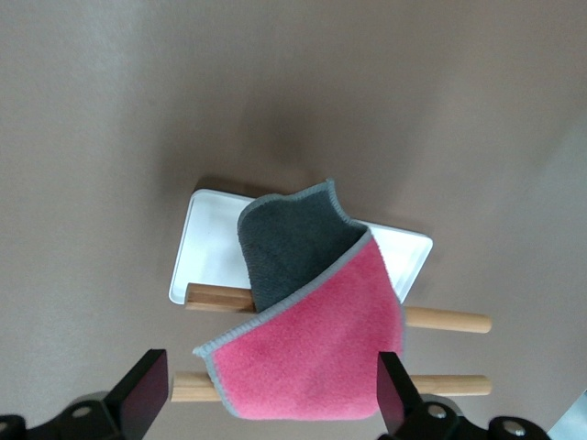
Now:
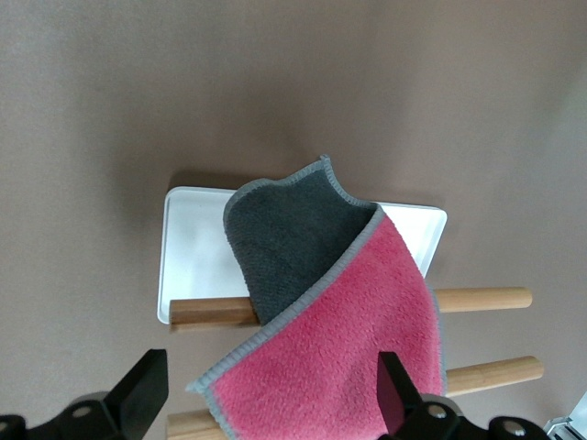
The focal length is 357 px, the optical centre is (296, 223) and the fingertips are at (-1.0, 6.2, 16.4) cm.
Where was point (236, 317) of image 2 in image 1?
[238, 304]
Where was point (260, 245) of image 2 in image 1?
[265, 249]
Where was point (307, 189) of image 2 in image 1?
[311, 205]
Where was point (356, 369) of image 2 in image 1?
[327, 359]
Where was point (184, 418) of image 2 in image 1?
[188, 375]
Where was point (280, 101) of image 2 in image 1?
[298, 128]
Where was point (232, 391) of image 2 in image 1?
[227, 360]
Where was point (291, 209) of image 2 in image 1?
[294, 222]
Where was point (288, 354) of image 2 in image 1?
[274, 338]
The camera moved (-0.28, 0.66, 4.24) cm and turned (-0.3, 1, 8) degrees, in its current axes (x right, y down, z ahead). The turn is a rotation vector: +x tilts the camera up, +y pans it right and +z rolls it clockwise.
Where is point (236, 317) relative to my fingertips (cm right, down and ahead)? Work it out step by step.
Match in image 1: (238, 304)
Lens distortion: small
Corrected for the turn = (238, 304) rotated by (0.3, -1, -8) degrees = (243, 310)
Parallax in x = 243 - 236 = 7 px, too small to triangulate
Depth by eye ~ 16.7 cm
Right of the camera = (x - centre x) * depth / focal length = (236 - 296) * 16.7 / 357 = -2.8 cm
Down from the camera = (y - centre y) * depth / focal length = (317 - 223) * 16.7 / 357 = 4.4 cm
From the fingertips = (right, down, depth) - fingertips = (-2.8, 4.4, 16.7) - (-1.0, 6.2, 16.4) = (-1.8, -1.8, 0.3) cm
Would closing now pinch that exact spot? no
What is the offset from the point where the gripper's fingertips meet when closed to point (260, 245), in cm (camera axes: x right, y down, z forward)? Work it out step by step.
Match in image 1: (265, 249)
Lens distortion: small
Corrected for the turn = (265, 249) rotated by (0.3, -1, -8) degrees = (263, 252)
Parallax in y = 252 - 245 = 7 px, too small to triangulate
Depth by eye ~ 18.4 cm
Right of the camera = (x - centre x) * depth / focal length = (260 - 296) * 18.4 / 357 = -1.9 cm
Down from the camera = (y - centre y) * depth / focal length = (245 - 223) * 18.4 / 357 = 1.1 cm
From the fingertips = (right, down, depth) - fingertips = (-1.9, 1.1, 18.4) - (-1.0, 6.2, 16.4) = (-0.9, -5.1, 2.0) cm
Would closing now pinch that exact spot? no
